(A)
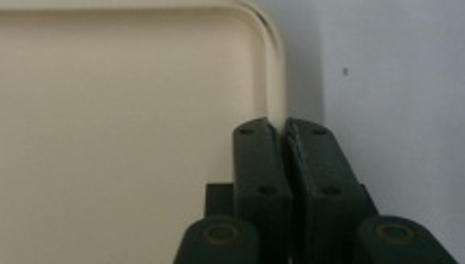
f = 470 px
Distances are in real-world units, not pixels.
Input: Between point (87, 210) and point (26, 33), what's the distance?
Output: 0.047 meters
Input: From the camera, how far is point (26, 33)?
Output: 0.118 meters
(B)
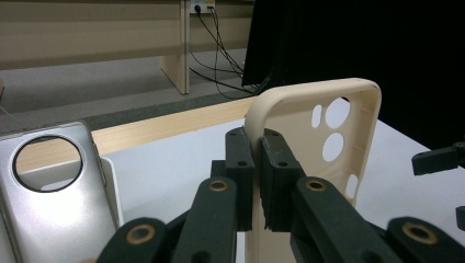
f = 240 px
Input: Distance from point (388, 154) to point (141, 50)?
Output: 1.535 meters
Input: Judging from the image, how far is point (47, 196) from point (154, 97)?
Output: 1.686 meters
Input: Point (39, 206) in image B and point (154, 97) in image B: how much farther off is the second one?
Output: 1.602 meters
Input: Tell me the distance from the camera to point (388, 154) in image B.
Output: 0.448 meters
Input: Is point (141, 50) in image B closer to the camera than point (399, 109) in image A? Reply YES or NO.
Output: NO
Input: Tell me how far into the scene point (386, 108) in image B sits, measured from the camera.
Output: 1.057 meters
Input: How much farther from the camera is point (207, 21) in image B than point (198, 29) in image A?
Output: 1.496 meters
